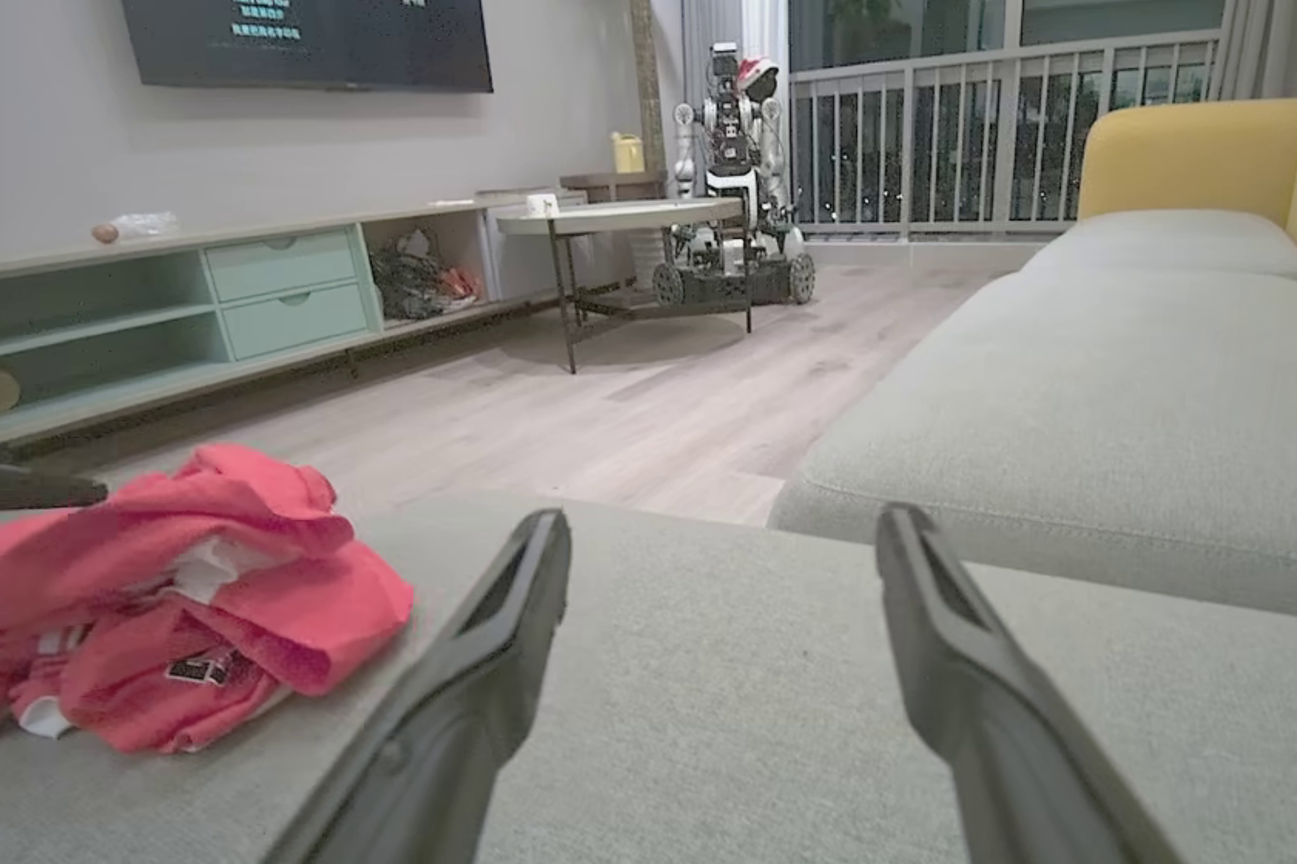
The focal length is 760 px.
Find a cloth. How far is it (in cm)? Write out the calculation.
Pixel: (136, 613)
Opposite edges: (101, 504), (195, 749)
Size in pixels = √((195 - 101)² + (749 - 504)²) = 262 px
Actual size ≈ 11.0 cm
Distance = focal length × actual size / size in pixels = 760 × 11.0 / 262 = 31.9 cm
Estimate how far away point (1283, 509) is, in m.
0.50
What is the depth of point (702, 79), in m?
4.02
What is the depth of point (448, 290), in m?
2.69
